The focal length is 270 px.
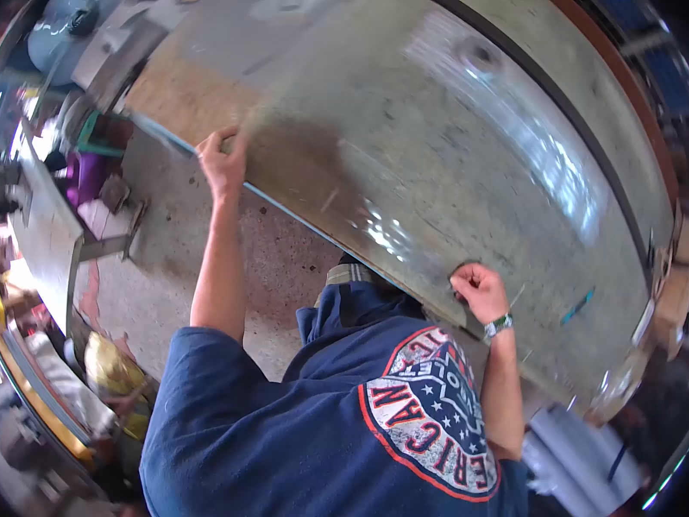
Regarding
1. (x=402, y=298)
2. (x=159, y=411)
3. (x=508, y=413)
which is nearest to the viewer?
(x=159, y=411)

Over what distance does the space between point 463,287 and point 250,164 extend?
1.412 feet

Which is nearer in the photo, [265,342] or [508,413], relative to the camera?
[508,413]

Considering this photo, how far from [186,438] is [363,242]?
38.3 centimetres

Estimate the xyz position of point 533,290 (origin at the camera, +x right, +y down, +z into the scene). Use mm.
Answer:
(426, 72, 482)

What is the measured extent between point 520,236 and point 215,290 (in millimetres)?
568

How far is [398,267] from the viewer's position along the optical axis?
1.519 ft

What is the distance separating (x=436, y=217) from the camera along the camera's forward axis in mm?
445

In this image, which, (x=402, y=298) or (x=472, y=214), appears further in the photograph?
(x=402, y=298)

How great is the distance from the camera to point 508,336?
35.0cm

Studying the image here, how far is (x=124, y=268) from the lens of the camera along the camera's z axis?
1304 mm

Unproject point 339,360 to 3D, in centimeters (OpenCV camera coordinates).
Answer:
(-0.6, 13.5, 33.6)

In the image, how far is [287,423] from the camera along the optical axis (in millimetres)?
188

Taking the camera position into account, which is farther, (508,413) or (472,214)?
(472,214)

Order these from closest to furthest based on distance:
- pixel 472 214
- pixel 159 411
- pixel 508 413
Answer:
pixel 159 411 < pixel 508 413 < pixel 472 214

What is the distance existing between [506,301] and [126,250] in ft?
6.085

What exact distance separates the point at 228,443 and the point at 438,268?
422mm

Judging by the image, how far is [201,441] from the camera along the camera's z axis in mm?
141

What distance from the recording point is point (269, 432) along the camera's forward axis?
0.174 m

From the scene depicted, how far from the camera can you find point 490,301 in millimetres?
380

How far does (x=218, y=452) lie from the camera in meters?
0.138

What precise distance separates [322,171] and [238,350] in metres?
0.305

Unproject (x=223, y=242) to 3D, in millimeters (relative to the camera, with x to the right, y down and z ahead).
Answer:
(-184, -24, 375)
